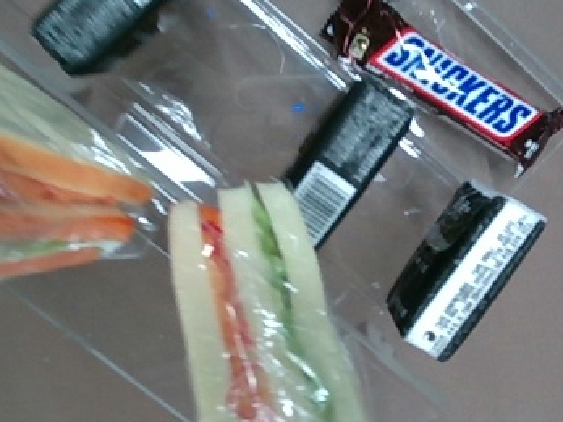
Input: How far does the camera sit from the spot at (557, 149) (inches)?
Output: 15.1 inches.
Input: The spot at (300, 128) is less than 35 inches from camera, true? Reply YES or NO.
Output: YES
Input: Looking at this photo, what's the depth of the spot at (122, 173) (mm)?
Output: Roughly 227 millimeters from the viewpoint.
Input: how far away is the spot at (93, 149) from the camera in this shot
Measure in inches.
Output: Looks like 8.7 inches.
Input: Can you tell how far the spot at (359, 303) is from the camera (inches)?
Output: Roughly 15.6 inches from the viewpoint.
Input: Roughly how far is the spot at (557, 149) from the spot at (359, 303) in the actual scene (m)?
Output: Close to 0.156 meters.
